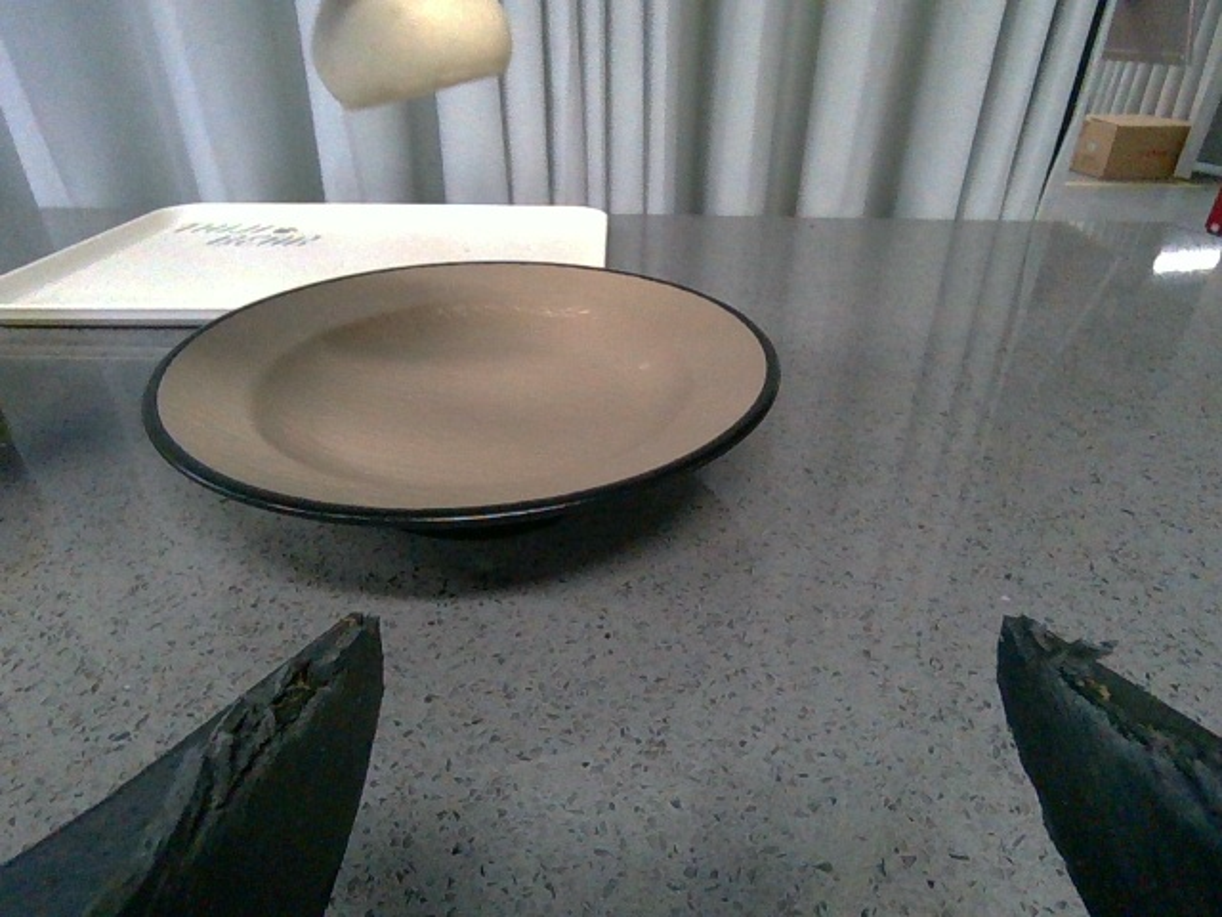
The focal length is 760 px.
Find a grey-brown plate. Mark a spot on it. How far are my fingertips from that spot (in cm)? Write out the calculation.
Where the fingertips would meet: pixel (670, 638), depth ≈ 10.0 cm
Grey-brown plate: pixel (461, 383), depth ≈ 32.4 cm
Forward = object depth - fingertip depth = 32.4 - 10.0 = 22.4 cm
Right of the fingertips ≈ -7.2 cm
Down from the fingertips ≈ -5.9 cm
Total distance = sqrt(forward^2 + right^2 + down^2) = sqrt(22.4^2 + (-7.2)^2 + (-5.9)^2) = 24.3 cm
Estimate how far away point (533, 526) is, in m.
0.27
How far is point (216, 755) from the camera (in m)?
0.07
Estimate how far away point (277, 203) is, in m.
0.70
